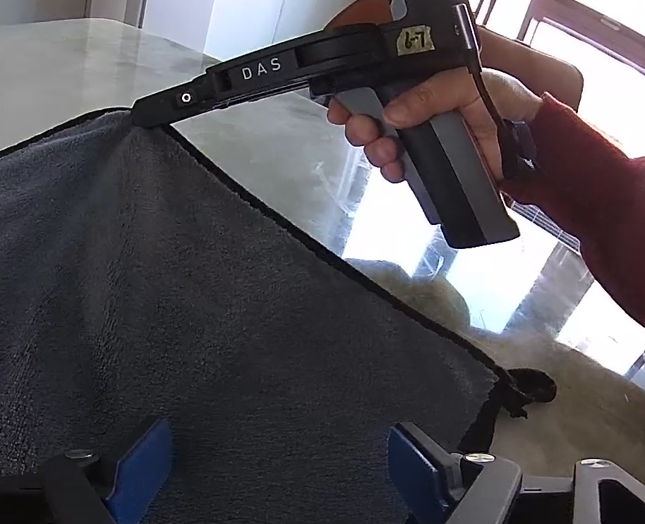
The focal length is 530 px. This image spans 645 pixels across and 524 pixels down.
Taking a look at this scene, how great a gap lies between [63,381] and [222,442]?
0.058 metres

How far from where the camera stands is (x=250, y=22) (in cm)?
184.2

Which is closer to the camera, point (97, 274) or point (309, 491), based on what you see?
point (309, 491)

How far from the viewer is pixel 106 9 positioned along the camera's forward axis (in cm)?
132.1

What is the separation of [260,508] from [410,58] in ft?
0.697

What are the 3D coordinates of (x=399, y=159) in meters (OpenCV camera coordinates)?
(0.044, -0.059, 0.297)

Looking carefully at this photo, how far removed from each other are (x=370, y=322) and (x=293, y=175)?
0.526 feet

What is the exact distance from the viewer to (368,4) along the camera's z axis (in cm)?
88.7

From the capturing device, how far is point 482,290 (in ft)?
1.014

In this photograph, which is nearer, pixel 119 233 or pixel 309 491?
pixel 309 491

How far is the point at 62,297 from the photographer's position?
18.9 cm

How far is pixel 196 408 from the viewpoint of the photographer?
169 mm

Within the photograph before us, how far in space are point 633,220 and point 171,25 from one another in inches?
55.60

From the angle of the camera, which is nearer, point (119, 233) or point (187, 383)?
point (187, 383)

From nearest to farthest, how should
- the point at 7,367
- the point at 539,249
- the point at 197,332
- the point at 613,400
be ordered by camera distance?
the point at 7,367
the point at 197,332
the point at 613,400
the point at 539,249

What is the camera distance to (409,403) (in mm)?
201

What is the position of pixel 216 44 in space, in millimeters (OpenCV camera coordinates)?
(-364, -790, 1763)

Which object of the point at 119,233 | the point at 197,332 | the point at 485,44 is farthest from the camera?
the point at 485,44

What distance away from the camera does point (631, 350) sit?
0.314 metres

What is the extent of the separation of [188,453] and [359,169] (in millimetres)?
290

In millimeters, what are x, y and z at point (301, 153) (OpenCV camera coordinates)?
(-15, -83, 397)

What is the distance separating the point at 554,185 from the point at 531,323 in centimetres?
8.2

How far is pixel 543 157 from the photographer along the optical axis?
11.30 inches
